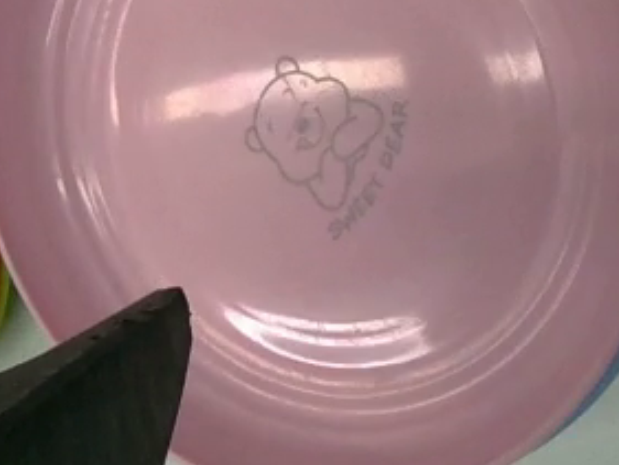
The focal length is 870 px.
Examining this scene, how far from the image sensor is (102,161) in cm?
28.2

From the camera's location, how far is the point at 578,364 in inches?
8.34

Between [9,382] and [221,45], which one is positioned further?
[221,45]

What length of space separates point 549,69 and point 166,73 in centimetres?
11.7

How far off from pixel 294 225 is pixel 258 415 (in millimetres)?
59

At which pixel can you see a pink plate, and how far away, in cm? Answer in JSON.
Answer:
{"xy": [327, 115], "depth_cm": 24.6}

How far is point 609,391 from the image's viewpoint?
0.811ft

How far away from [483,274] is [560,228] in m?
0.028

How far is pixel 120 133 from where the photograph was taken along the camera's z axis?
280 mm

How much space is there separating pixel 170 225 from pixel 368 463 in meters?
0.095

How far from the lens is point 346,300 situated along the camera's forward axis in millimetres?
260

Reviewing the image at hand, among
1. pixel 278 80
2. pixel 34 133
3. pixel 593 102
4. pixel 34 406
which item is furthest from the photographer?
pixel 34 133

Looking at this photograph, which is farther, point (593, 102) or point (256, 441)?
point (256, 441)

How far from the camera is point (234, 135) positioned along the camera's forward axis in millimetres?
262

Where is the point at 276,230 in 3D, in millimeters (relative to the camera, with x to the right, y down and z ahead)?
(-9, -1, 264)

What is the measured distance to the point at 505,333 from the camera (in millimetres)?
238

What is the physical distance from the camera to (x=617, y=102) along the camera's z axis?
0.197m

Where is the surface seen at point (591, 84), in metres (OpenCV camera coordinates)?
(0.069, -0.036, 0.203)
